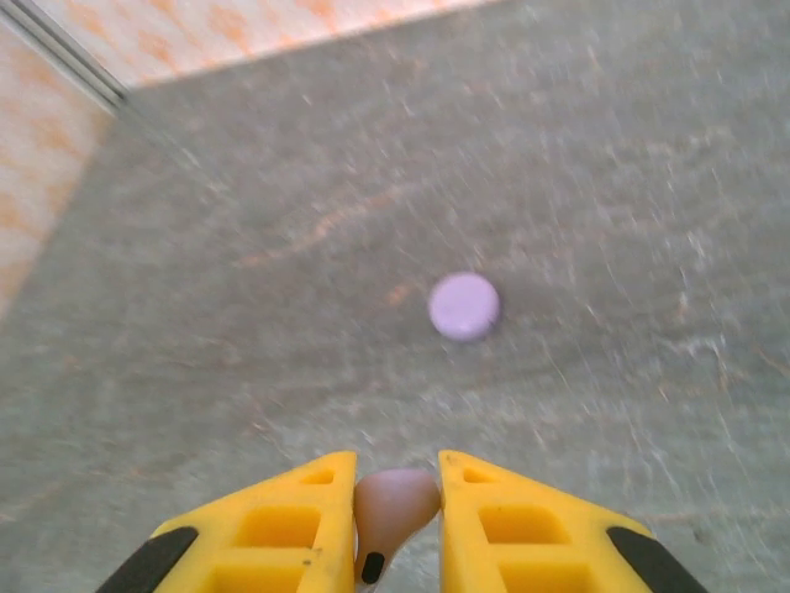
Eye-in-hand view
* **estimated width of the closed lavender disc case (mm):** 51
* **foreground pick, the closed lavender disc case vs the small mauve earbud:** small mauve earbud
